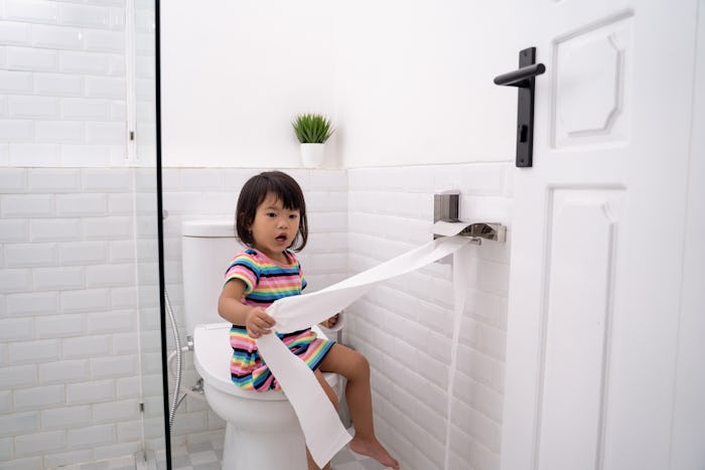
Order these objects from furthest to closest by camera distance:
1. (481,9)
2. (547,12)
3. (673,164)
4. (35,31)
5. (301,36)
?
(301,36) > (35,31) > (481,9) > (547,12) > (673,164)

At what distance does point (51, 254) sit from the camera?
2057 mm

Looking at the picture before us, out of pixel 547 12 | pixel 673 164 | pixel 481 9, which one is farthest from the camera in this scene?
pixel 481 9

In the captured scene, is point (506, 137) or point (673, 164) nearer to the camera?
point (673, 164)

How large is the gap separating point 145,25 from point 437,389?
1.37 meters

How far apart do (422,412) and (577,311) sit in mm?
868

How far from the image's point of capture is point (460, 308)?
4.98 feet

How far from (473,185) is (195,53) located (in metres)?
1.35

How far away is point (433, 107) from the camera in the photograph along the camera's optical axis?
1.78 meters

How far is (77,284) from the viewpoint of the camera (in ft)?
6.88

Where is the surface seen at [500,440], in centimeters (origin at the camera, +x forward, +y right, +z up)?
(148, 40, -55)

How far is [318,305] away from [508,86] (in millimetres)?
728

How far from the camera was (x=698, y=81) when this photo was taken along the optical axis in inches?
36.2

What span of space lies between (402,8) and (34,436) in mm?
2095

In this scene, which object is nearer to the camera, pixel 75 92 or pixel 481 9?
pixel 481 9

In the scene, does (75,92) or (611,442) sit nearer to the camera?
(611,442)

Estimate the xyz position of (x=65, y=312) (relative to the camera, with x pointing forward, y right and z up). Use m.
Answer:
(2.09, -1.09, -0.29)

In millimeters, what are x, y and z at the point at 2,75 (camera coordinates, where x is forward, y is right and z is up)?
(2021, -1282, 583)

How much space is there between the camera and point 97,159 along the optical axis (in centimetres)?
215

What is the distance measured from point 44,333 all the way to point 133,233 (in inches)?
19.1

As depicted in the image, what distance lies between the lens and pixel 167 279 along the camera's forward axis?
2186 millimetres

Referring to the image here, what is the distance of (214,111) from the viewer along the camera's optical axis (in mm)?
2309

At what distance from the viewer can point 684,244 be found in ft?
3.10
